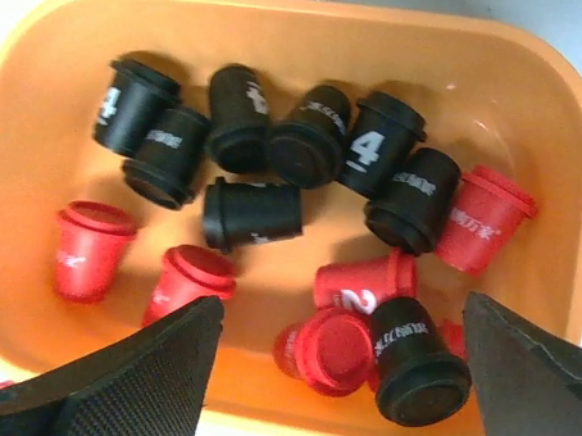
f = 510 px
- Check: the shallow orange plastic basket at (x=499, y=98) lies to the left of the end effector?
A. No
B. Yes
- A
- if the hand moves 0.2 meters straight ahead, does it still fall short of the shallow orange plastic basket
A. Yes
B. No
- B
